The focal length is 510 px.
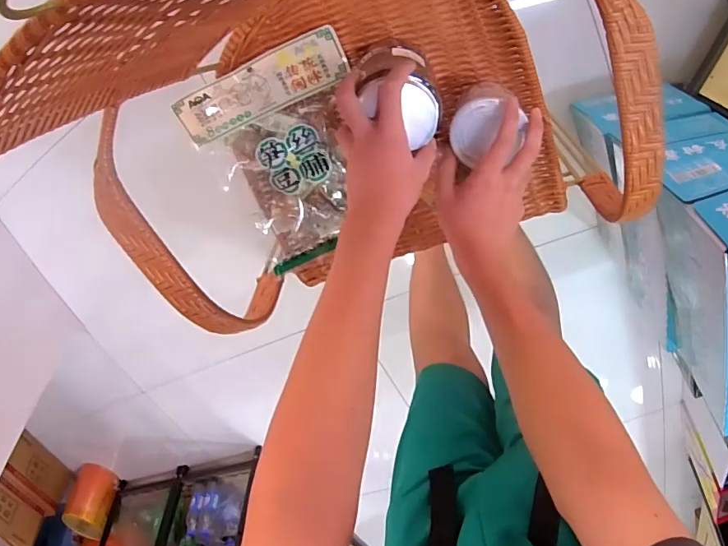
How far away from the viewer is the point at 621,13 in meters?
0.327

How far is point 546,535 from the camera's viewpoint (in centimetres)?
44.2

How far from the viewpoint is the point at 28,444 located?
1.773 meters

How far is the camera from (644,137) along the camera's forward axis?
401 millimetres

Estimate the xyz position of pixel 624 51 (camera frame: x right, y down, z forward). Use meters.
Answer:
(0.206, -0.191, 0.350)

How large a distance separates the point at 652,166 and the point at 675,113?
527 mm

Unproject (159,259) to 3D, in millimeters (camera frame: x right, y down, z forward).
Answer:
(-215, -19, 504)

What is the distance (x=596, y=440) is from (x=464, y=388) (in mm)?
385

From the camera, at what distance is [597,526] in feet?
0.933

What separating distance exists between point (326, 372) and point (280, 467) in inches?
2.79

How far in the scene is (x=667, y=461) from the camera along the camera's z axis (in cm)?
171.5

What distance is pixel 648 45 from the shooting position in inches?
13.58

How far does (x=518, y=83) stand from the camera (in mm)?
575

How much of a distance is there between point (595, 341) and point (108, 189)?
1547 millimetres

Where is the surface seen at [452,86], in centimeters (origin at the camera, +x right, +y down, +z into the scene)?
(10.7, -24.0, 60.8)

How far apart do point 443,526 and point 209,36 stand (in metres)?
0.585

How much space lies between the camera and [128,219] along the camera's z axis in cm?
46.5
